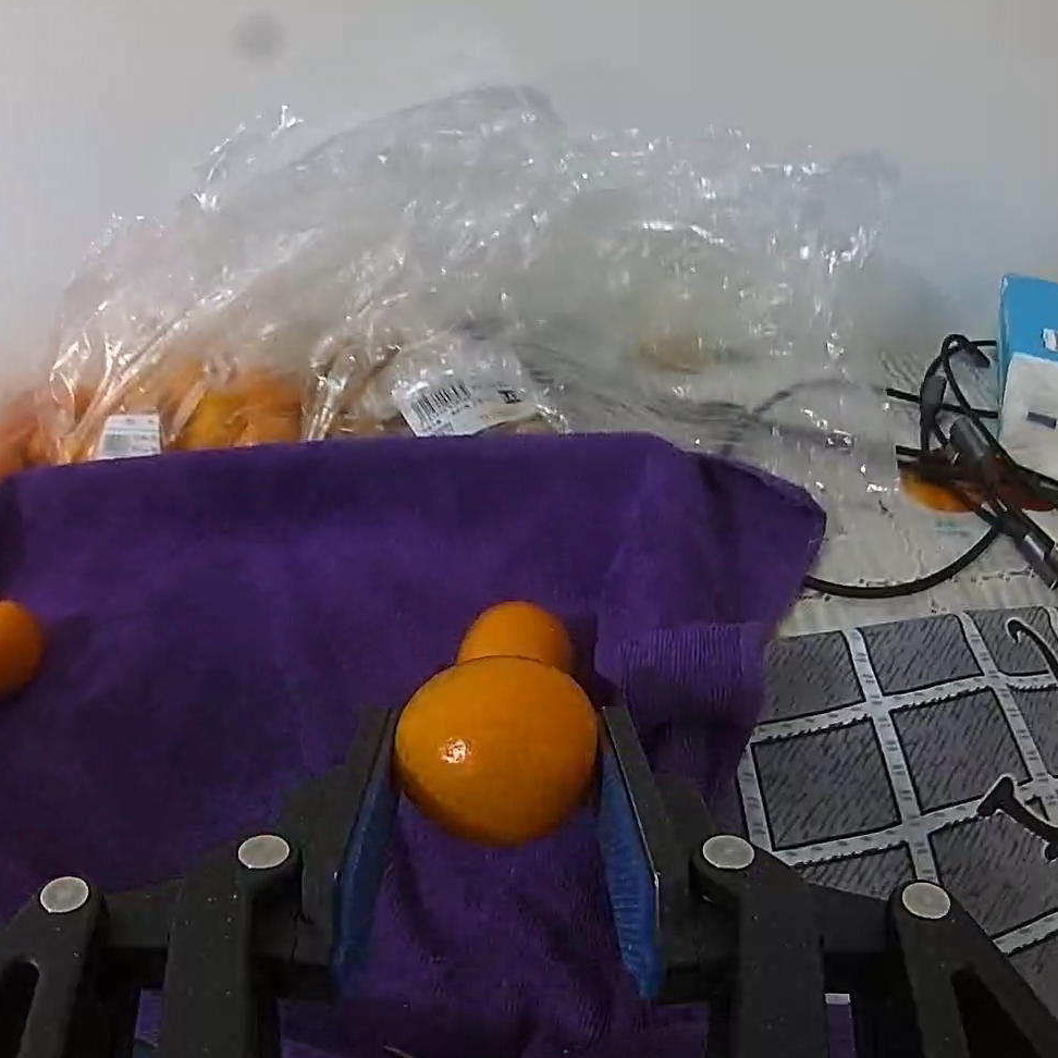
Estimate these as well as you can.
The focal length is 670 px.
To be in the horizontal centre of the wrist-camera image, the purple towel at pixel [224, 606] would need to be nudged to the right.
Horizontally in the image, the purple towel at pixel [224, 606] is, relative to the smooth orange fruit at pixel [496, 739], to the left.
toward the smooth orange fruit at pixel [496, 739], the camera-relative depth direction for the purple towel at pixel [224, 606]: closer
